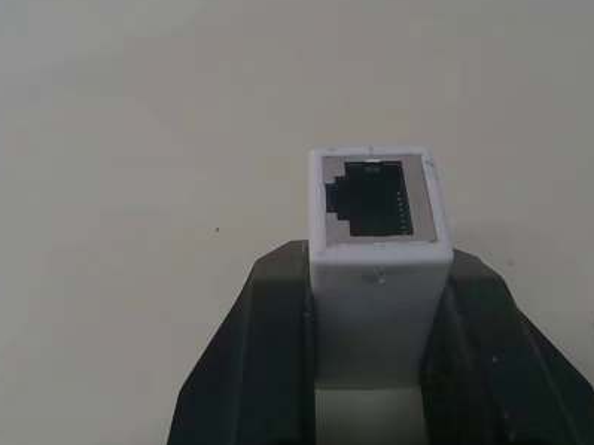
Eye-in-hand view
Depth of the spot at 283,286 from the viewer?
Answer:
7.4 centimetres.
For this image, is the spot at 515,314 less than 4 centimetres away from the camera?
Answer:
No.
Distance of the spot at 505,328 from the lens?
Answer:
6.8 centimetres.
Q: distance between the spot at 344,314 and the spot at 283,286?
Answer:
1.1 centimetres.
